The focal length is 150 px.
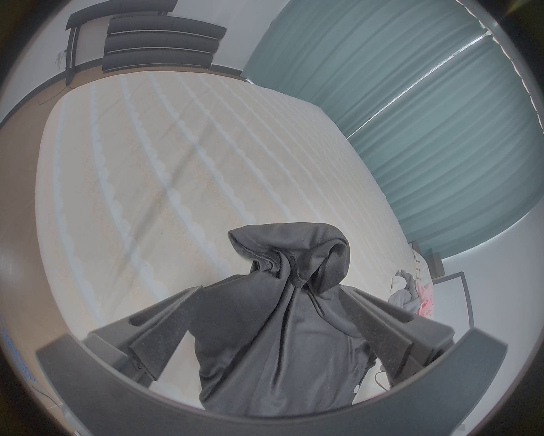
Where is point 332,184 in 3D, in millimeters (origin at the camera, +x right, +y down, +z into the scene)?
(193, -105, 439)

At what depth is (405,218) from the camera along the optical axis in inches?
46.38

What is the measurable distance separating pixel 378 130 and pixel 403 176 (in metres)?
0.478

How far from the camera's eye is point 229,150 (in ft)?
0.856

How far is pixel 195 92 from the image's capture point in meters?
0.279

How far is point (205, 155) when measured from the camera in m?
0.227

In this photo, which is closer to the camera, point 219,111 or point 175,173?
point 175,173

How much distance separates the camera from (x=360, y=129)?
1.095 metres

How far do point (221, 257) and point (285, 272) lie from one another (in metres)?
0.085

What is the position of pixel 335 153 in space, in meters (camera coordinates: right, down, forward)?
(0.301, -0.299, 0.616)

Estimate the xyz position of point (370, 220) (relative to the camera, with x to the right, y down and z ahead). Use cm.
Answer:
(40.9, 1.0, 53.3)

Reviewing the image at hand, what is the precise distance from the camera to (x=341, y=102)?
1061 mm

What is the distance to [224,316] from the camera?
0.133 meters

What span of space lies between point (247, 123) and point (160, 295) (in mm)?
387

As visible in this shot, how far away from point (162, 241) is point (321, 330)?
0.282 m

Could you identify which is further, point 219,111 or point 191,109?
point 219,111

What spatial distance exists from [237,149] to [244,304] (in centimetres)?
26.7

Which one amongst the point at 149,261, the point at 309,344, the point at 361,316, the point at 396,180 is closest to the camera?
the point at 361,316

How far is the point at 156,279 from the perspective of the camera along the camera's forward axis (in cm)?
12.8

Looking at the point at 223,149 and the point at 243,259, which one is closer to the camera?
the point at 243,259

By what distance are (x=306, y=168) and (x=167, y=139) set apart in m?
0.332

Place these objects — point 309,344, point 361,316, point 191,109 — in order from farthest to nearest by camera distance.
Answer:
point 191,109 → point 309,344 → point 361,316

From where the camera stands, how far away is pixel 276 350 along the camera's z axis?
15.1 cm
